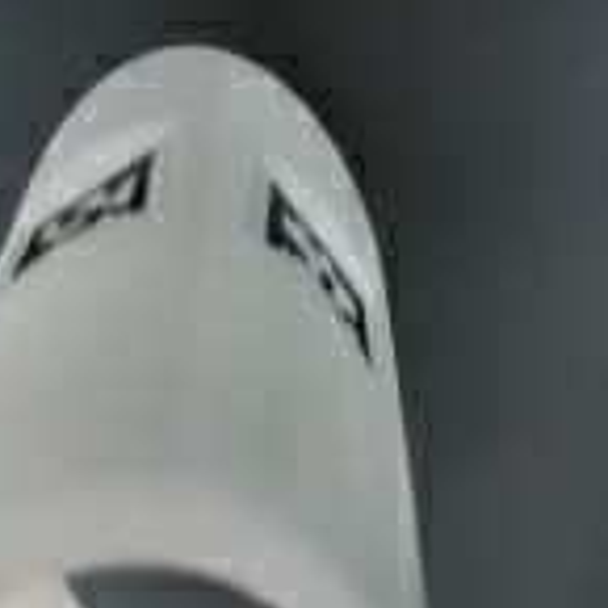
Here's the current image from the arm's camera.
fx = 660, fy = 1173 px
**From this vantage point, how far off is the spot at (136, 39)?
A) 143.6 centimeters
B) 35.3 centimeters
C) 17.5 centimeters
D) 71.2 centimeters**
C

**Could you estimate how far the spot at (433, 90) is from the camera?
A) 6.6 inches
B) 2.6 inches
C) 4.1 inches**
A

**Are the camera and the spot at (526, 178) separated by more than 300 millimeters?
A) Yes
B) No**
B

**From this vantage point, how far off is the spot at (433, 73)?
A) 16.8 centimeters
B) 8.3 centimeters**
A

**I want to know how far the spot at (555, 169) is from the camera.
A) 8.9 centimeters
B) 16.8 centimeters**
B

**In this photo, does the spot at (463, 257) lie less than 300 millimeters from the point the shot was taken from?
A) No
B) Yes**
B

